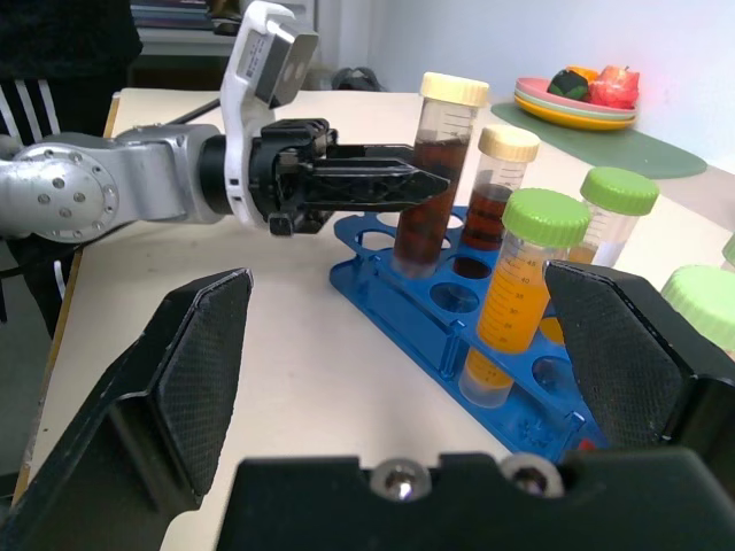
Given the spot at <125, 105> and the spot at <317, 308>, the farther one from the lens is the spot at <125, 105>.
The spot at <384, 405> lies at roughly 239 millimetres from the camera.
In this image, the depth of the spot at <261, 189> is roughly 242 millimetres.
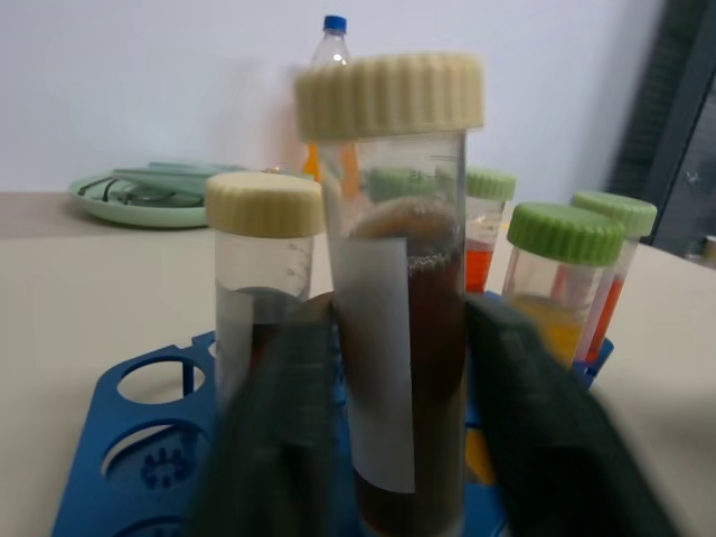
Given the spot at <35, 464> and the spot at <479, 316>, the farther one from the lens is the spot at <35, 464>.
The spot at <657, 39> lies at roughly 1008 millimetres from the camera.
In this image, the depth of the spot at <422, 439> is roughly 92 millimetres.
